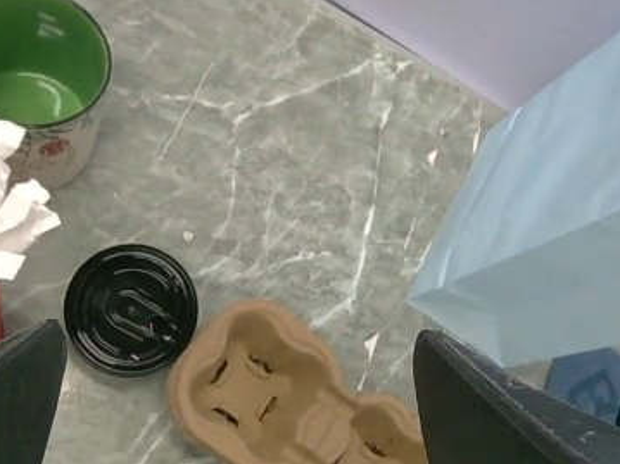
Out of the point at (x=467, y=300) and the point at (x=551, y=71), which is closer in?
The point at (x=467, y=300)
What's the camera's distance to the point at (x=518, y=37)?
~63.6 cm
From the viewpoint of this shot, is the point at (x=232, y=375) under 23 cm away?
No
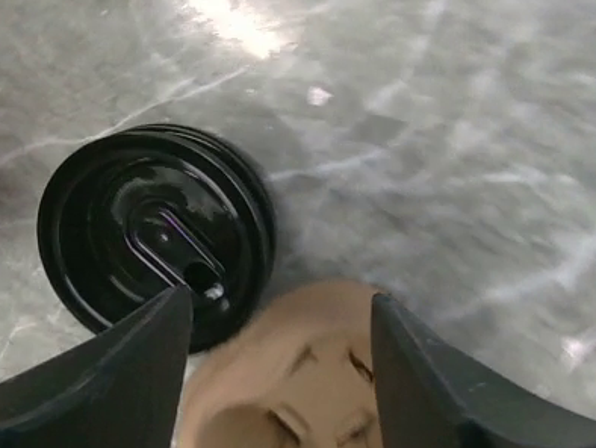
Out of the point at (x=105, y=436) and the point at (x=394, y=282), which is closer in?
The point at (x=105, y=436)
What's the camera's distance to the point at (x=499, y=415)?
~7.5 cm
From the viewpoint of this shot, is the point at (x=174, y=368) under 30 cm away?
Yes
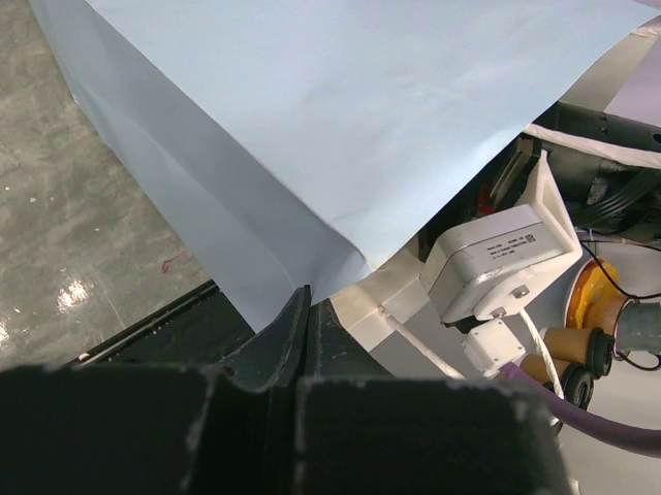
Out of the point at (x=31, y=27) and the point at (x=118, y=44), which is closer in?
The point at (x=118, y=44)
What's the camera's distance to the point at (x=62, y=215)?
~29.3 cm
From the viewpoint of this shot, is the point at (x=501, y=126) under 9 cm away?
No
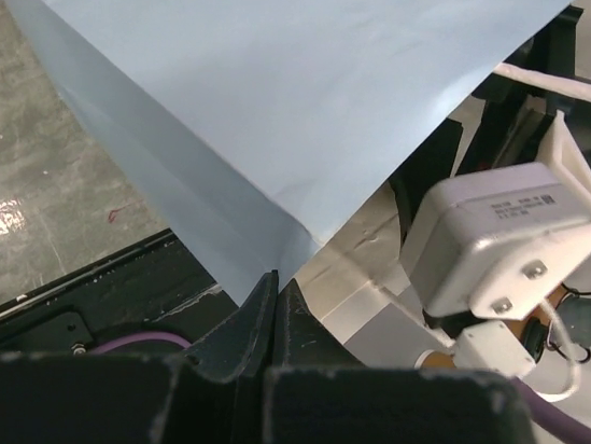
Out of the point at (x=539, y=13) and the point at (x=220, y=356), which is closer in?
The point at (x=220, y=356)
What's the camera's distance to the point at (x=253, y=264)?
~15.8 cm
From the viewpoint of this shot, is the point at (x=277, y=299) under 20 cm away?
Yes
